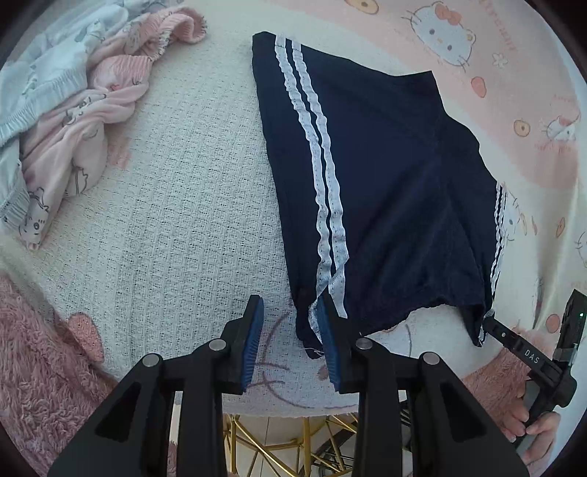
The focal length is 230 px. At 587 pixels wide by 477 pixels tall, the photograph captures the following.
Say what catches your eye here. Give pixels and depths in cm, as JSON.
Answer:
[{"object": "blanket", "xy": [175, 221], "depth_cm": 12.2}]

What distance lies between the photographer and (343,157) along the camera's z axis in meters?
0.156

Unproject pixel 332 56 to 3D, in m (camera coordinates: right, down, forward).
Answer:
(0.047, -0.199, 0.176)

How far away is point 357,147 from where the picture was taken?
161 millimetres

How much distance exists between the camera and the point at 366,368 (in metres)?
0.066

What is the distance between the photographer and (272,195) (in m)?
0.143

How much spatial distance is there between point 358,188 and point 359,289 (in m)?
0.072

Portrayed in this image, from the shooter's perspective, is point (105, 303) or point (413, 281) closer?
point (105, 303)

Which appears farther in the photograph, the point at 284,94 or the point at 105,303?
the point at 284,94

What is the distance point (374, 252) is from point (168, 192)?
0.141m

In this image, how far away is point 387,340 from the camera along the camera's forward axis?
0.508 feet

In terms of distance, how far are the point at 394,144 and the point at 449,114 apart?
0.201 m

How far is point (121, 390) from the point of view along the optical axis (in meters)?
0.047

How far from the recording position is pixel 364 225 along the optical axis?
0.496 feet

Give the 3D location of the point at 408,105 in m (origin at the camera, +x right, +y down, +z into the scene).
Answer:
(0.133, -0.153, 0.191)

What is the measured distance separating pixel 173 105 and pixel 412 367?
0.209 m

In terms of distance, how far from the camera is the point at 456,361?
0.183 m
